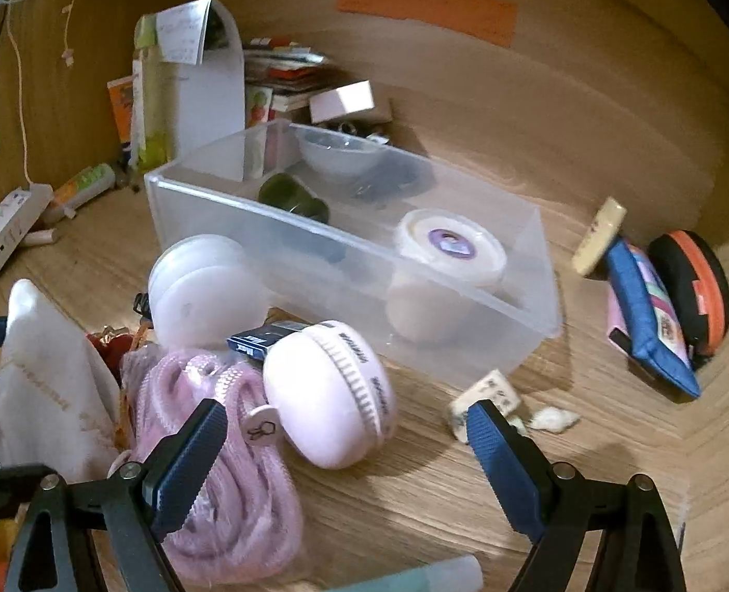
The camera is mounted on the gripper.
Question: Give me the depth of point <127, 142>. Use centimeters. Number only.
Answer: 31.3

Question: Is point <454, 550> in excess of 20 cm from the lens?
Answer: no

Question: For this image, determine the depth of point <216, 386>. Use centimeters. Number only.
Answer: 12.3

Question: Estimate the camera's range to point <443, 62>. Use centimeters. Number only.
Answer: 27.6

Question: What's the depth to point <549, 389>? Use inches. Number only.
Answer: 7.5

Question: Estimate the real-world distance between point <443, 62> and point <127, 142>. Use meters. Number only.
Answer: 0.413

